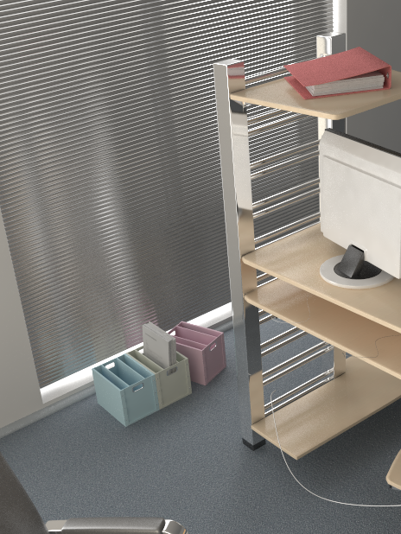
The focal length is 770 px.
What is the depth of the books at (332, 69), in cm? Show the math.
Opposite edges: (286, 80), (390, 66)
Physical size: about 33.2 cm
Apparent size = sqrt((390 - 286)^2 + (80 - 66)^2) = 105 px
Distance = focal length * physical size / apparent size = 770 * 33.2 / 105 = 243.5 cm
